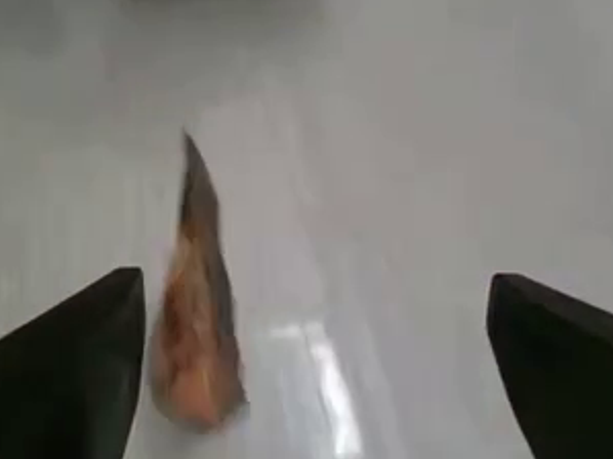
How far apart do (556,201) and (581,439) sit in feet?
0.925

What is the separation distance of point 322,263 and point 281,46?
12.6 centimetres

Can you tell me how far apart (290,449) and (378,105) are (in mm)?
179

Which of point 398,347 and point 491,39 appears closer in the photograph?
point 398,347

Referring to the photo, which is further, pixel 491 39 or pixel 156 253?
pixel 491 39

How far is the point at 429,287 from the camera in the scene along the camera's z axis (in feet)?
1.041

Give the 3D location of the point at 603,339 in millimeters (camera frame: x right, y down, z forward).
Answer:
(35, 13, 82)

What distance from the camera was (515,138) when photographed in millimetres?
360

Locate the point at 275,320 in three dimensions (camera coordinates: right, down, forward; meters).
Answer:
(-0.014, 0.040, 0.298)

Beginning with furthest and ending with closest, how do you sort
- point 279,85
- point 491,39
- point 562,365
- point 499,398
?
point 491,39 → point 279,85 → point 499,398 → point 562,365

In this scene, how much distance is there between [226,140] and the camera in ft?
1.082

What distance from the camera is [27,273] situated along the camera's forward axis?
11.31 inches

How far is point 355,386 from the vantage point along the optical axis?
29.3 cm

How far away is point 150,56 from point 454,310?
200 millimetres

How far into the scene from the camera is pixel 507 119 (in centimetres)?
36.4

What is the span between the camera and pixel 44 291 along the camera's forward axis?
11.23 inches

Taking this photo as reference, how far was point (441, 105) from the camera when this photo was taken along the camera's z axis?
360mm

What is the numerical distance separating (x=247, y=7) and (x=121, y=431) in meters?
0.312

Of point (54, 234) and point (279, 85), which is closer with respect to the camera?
point (54, 234)

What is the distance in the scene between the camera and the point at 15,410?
6.2 centimetres

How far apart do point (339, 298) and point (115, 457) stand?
0.723 feet

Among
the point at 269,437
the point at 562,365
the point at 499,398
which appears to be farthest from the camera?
the point at 499,398

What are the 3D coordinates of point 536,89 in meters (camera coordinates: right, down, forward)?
(0.128, -0.079, 0.375)
